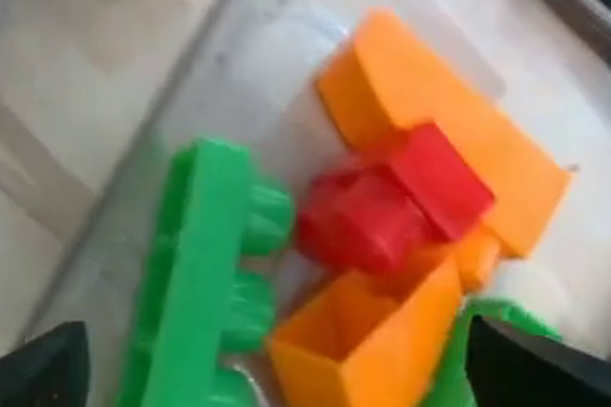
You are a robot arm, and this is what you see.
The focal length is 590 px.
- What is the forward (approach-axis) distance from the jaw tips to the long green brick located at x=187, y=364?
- roughly 52 mm
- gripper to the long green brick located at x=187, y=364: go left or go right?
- left
